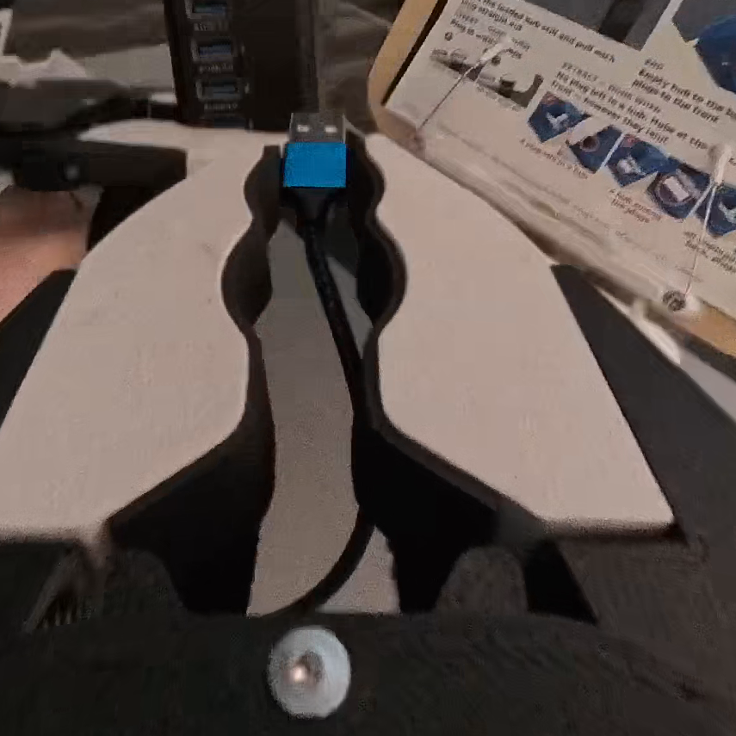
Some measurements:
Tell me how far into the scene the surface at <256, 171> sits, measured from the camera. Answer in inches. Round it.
4
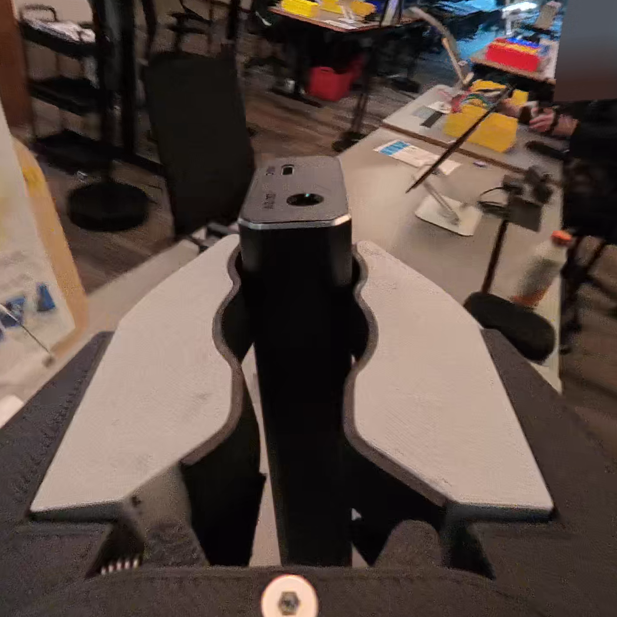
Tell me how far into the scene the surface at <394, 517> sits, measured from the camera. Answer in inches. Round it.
3
